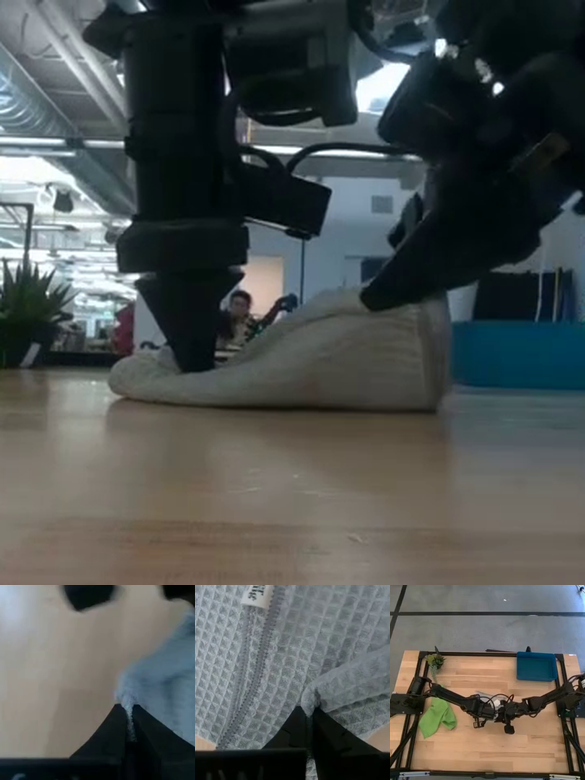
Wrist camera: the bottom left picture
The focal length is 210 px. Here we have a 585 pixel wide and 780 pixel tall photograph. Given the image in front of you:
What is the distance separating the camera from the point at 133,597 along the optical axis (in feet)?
0.737

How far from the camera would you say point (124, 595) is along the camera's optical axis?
22.9cm

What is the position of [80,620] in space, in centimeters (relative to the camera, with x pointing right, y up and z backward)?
(-1.8, 6.6, -22.5)

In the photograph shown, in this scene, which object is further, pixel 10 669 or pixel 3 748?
pixel 10 669

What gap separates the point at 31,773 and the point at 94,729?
13.0 cm

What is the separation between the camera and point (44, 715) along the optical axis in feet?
0.591

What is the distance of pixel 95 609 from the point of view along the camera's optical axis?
229mm

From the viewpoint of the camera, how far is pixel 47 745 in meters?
0.167

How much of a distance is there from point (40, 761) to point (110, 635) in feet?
0.592

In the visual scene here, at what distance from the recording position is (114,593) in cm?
12.6

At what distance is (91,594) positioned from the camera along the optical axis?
12.7 centimetres

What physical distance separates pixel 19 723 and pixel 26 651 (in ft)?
0.251

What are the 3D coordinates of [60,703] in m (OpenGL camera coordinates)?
(-0.031, -0.018, -0.182)

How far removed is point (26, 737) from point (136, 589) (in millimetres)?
187

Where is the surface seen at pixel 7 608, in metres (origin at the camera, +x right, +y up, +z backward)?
(-0.109, 0.090, -0.261)

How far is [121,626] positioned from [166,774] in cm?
17.2

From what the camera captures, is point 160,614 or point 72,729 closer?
point 72,729

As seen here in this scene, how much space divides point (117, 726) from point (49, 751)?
103mm

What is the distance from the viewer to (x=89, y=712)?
0.172 m

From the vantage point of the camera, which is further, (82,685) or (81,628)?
(81,628)

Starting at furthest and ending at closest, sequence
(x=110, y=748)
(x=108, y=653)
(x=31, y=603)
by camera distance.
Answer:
(x=31, y=603)
(x=108, y=653)
(x=110, y=748)

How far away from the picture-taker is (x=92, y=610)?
0.749 feet

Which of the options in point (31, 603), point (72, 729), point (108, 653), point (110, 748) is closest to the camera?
point (110, 748)
